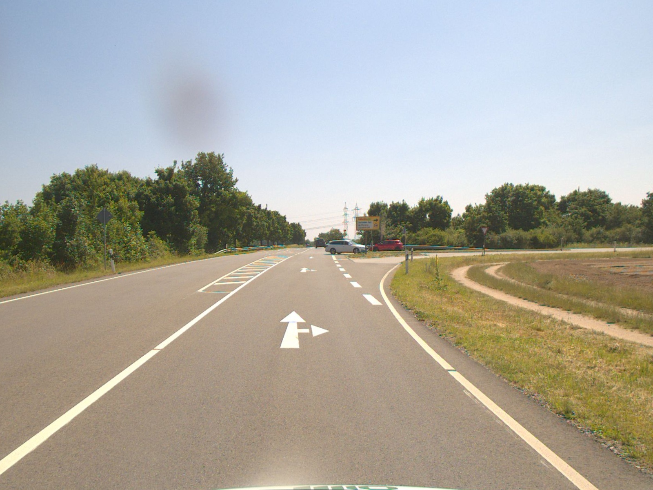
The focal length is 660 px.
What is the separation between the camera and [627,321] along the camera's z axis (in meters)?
13.7

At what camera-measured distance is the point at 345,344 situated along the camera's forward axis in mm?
9766

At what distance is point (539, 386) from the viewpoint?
7346 millimetres

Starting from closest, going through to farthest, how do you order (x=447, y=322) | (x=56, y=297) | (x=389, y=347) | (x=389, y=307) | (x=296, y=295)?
(x=389, y=347) < (x=447, y=322) < (x=389, y=307) < (x=56, y=297) < (x=296, y=295)

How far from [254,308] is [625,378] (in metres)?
8.52

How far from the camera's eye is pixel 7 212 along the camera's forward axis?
96.4ft

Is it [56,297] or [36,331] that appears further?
[56,297]

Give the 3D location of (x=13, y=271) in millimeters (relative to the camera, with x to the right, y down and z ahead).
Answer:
(-12520, 1019, 26044)

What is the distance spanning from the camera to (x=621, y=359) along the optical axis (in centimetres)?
917

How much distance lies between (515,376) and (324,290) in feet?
41.9

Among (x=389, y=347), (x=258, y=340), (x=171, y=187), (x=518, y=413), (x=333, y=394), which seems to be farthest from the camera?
(x=171, y=187)

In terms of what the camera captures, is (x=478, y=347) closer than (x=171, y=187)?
Yes

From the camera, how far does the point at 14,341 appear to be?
31.3 ft

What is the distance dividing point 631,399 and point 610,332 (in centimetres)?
554

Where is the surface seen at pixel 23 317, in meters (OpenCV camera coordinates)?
(-5.86, 1.34, 12.61)

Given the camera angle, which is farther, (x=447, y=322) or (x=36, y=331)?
(x=447, y=322)

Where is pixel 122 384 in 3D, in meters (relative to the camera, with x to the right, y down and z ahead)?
(-2.18, 1.42, 7.00)

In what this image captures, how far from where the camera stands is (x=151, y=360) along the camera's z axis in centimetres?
820

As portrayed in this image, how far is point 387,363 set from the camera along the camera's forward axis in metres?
8.40

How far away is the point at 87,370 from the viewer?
755 cm

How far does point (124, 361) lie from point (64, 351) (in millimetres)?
1329

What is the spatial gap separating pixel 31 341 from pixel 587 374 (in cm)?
765

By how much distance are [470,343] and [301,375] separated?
143 inches
